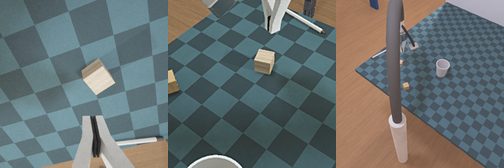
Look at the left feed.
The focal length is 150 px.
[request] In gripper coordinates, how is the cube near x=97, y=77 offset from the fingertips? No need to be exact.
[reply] 2 cm right, 1 cm up, 8 cm forward
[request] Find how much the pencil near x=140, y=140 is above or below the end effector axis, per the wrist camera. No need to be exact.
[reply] 15 cm down
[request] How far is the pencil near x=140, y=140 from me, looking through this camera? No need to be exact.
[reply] 29 cm
